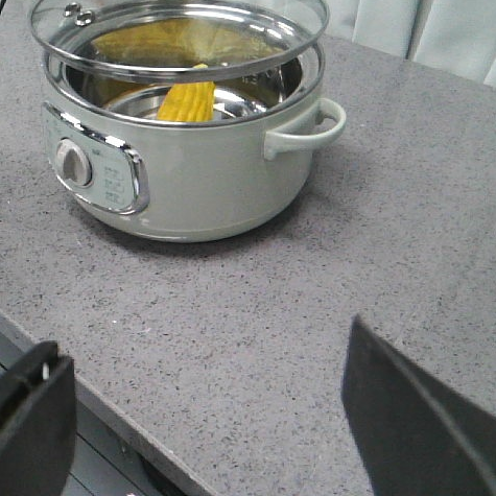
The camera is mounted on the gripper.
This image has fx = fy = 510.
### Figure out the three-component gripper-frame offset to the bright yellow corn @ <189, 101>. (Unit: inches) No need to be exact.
left by 0 inches; up by 1 inch; forward by 15 inches

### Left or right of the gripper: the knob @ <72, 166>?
left

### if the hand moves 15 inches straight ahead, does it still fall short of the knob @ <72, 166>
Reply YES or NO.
NO

